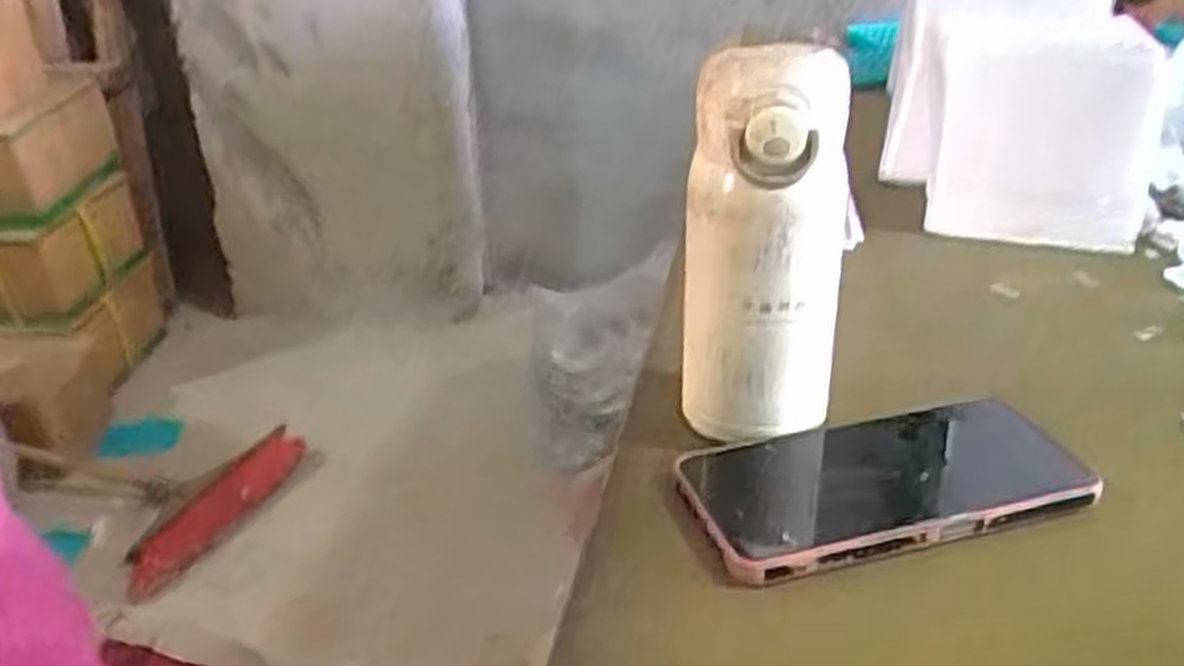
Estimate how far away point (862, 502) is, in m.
0.435
